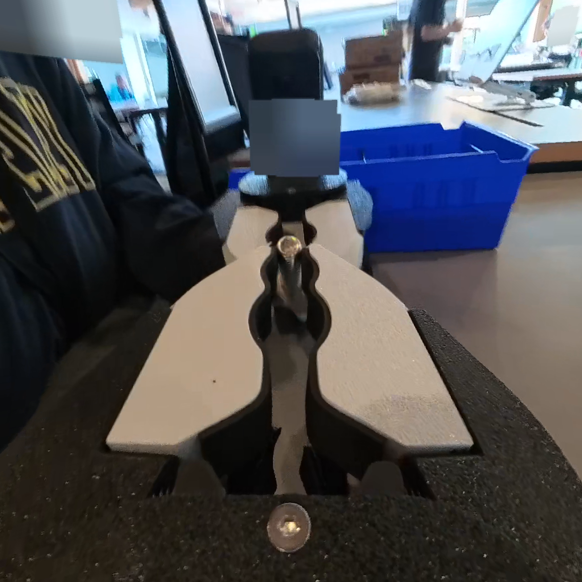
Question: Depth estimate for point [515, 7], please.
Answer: Point [515, 7] is at a depth of 867 mm.

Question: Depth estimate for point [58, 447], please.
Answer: Point [58, 447] is at a depth of 63 mm.

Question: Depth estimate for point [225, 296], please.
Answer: Point [225, 296] is at a depth of 98 mm.

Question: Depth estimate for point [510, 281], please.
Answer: Point [510, 281] is at a depth of 323 mm.

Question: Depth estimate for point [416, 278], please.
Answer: Point [416, 278] is at a depth of 345 mm.

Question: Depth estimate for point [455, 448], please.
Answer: Point [455, 448] is at a depth of 63 mm.

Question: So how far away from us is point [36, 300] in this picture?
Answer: The camera sees point [36, 300] at a depth of 229 mm.

